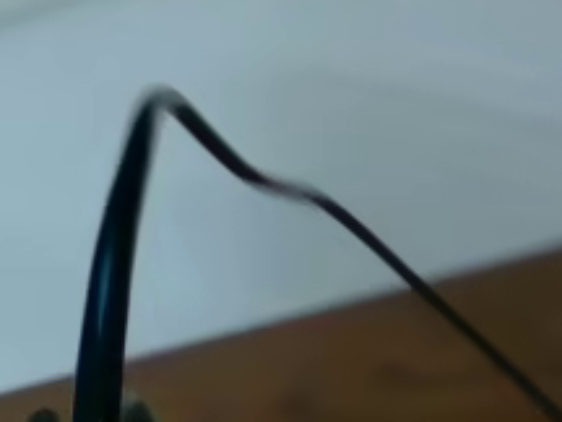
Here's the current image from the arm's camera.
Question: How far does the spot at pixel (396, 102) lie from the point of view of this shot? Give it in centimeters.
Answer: About 62.1 cm.

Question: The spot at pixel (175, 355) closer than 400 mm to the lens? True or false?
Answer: False.

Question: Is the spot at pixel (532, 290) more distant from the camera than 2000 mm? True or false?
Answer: False.

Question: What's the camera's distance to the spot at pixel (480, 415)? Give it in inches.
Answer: About 26.6 in.

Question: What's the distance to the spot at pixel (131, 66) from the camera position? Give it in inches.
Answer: About 21.4 in.

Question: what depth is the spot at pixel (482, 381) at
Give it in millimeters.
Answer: About 693 mm.

